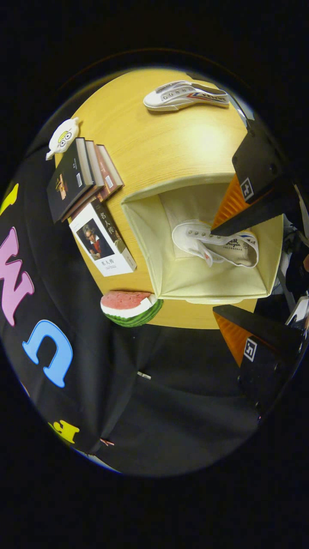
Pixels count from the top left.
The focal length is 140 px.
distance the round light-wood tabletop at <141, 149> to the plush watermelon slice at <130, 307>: 51.4 cm.
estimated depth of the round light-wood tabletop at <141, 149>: 25.4 cm.
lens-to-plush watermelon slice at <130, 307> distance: 50.5 cm.
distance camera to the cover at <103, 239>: 38.3 cm.
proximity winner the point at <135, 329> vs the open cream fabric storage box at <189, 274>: The open cream fabric storage box at <189, 274>.
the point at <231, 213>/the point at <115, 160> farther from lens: The point at <115, 160>.
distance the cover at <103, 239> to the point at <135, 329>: 80.7 cm.
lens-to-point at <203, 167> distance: 23.7 cm.
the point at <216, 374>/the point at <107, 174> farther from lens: The point at <216, 374>.
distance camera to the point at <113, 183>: 29.1 cm.
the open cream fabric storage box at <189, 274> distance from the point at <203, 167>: 25.7 cm.
